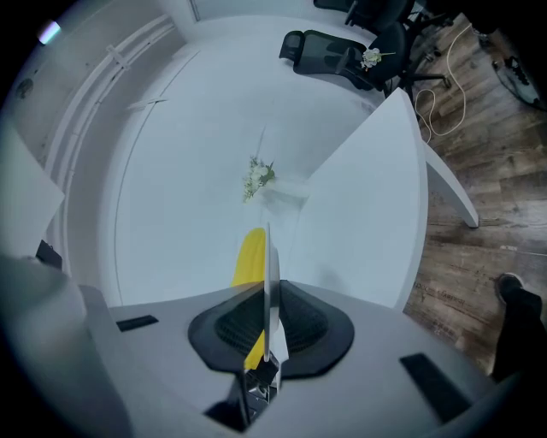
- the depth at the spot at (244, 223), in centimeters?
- 73.4 cm
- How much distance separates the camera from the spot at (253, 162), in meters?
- 0.578 m
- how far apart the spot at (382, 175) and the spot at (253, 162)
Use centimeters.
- 52.6 cm
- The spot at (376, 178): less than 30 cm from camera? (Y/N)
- Y
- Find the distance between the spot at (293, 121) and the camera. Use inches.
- 29.0 in
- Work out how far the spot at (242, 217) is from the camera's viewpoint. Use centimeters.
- 73.4 cm
